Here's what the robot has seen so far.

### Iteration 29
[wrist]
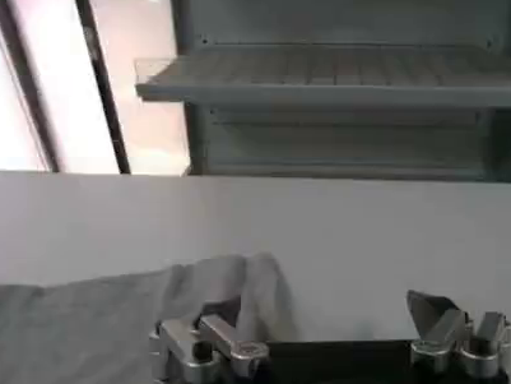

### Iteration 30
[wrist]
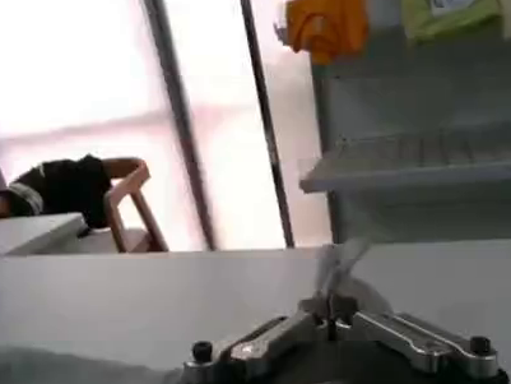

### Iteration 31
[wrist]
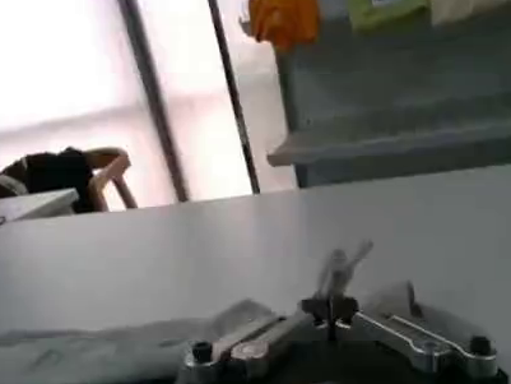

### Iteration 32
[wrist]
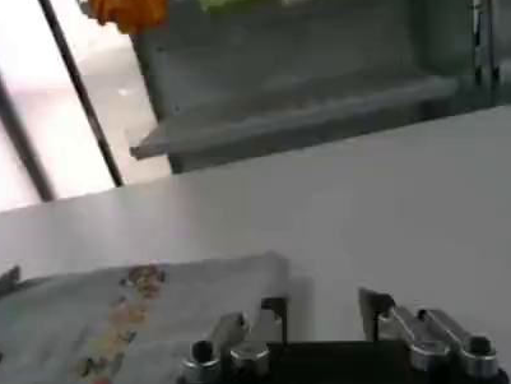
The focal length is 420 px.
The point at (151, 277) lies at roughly 34.2 centimeters from the camera.
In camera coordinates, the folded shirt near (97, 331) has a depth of 30.7 centimeters.
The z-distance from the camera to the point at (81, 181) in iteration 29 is 40.5 centimeters.
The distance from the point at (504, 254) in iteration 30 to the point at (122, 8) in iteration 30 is 185.9 centimeters.
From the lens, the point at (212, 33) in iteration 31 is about 181.5 centimeters away.
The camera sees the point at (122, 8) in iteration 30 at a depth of 186.9 centimeters.
